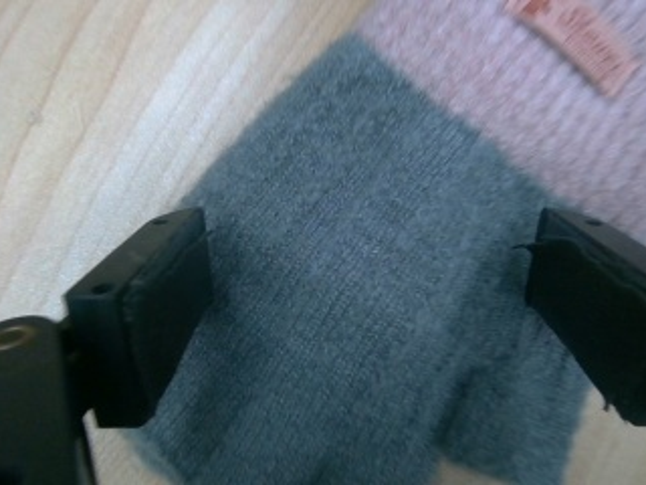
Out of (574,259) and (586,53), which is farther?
(586,53)

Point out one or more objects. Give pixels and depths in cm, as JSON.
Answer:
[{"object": "grey glove", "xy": [358, 304], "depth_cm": 10.3}]

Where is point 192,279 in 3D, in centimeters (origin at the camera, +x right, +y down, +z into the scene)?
(-2.6, 0.8, 8.9)

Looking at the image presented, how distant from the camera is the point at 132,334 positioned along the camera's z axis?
2.57 inches

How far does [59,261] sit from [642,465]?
164mm

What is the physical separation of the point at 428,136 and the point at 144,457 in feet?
0.337

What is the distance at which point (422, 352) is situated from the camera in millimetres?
102

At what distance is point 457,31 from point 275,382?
103 millimetres

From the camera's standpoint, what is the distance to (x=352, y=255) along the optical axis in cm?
10.5

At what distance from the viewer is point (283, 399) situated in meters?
0.101

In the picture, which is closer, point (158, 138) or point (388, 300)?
point (388, 300)

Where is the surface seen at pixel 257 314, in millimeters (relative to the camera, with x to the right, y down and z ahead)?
(-15, 17, 103)

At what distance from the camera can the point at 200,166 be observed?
0.123 metres

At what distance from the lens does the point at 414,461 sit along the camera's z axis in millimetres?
100

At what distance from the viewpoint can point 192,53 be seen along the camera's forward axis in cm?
12.9

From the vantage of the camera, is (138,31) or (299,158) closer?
(299,158)

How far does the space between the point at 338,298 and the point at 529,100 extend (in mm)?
74

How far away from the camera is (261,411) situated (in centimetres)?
10.0
